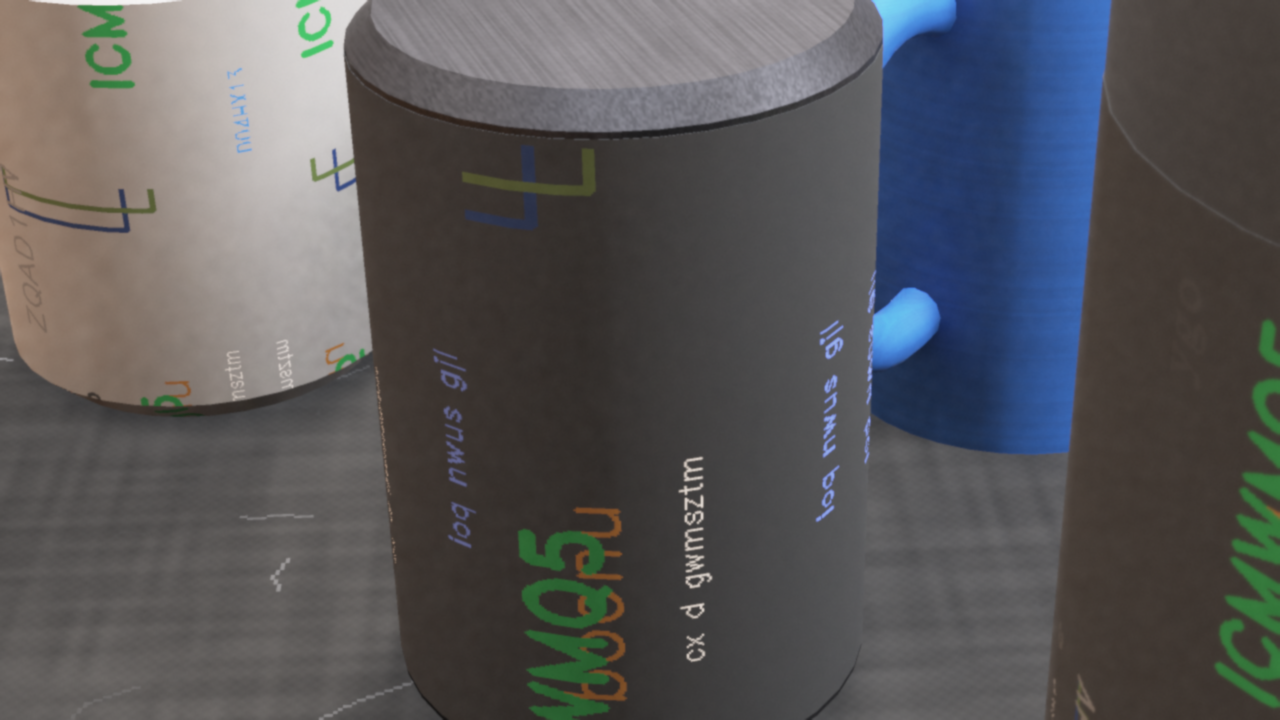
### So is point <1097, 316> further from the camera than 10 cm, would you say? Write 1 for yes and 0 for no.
1

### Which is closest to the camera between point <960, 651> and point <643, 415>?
point <643, 415>

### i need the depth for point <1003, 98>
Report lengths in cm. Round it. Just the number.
36

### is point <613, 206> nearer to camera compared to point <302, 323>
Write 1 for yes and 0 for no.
1

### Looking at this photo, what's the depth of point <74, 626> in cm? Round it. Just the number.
35

